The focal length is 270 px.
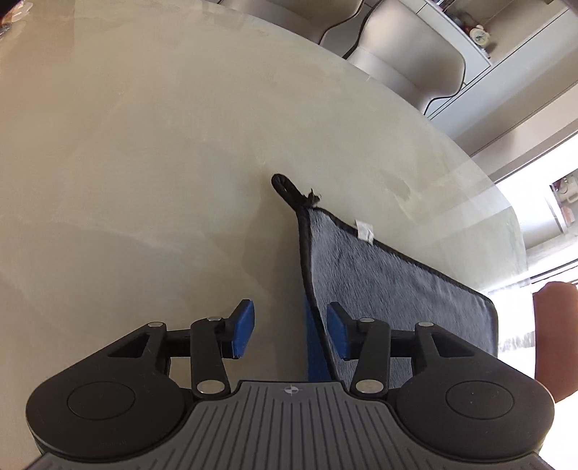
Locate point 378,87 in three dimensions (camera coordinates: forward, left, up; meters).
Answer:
(0.431, -0.163, 0.292)

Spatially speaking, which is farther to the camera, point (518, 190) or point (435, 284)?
point (518, 190)

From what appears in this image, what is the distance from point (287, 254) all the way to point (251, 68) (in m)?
0.25

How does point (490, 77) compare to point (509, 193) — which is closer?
point (490, 77)

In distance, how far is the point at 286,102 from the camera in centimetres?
29.3

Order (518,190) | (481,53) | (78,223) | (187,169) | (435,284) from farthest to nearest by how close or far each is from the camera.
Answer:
(518,190) → (481,53) → (435,284) → (187,169) → (78,223)

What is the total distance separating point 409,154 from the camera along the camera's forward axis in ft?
1.25

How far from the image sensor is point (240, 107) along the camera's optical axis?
0.847 ft

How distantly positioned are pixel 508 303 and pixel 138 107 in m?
0.67

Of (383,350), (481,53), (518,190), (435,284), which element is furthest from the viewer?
(518,190)

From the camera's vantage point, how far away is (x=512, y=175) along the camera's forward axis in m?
1.05

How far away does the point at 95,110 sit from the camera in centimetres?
18.3

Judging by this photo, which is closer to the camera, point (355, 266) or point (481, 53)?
point (355, 266)

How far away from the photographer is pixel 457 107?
1.08 meters

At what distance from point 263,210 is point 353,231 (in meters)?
0.08

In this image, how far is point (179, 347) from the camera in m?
0.09

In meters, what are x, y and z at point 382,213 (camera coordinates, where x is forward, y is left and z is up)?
(0.296, -0.103, 0.034)

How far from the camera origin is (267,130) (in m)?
0.26

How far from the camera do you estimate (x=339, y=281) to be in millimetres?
215

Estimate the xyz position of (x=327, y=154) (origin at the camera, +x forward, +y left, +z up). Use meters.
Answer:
(0.289, -0.039, 0.098)

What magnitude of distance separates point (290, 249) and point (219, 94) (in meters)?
0.18

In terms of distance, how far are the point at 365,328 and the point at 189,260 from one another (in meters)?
0.13

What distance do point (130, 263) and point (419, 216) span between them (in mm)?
333
